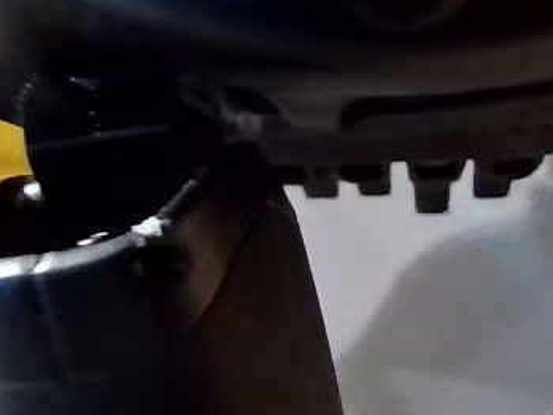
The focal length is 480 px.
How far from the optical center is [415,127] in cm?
6.6

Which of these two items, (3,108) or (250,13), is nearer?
(250,13)

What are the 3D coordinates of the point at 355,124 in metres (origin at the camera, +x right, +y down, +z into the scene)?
(0.011, -0.012, 0.067)

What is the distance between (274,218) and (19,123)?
0.167 ft

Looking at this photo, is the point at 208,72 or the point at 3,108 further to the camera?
the point at 3,108

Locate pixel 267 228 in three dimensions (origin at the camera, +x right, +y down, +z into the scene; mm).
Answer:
(-1, 3, 65)

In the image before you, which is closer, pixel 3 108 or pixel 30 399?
pixel 30 399

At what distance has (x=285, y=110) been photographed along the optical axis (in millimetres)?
65

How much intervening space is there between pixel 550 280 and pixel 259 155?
0.594 ft

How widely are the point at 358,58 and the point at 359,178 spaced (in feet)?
0.12

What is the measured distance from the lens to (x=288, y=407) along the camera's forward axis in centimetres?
6.5

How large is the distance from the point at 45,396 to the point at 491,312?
0.20m

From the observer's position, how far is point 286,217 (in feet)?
0.23

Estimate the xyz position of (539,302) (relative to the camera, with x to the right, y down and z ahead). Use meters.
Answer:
(0.115, 0.042, 0.196)

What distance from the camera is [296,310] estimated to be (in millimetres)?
70

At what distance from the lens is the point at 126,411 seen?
0.164 feet

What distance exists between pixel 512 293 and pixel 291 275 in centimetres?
17.0

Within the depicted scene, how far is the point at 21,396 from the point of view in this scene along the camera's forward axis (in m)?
0.05

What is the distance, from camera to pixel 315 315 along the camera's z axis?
7.6 cm

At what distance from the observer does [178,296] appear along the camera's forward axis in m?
0.05
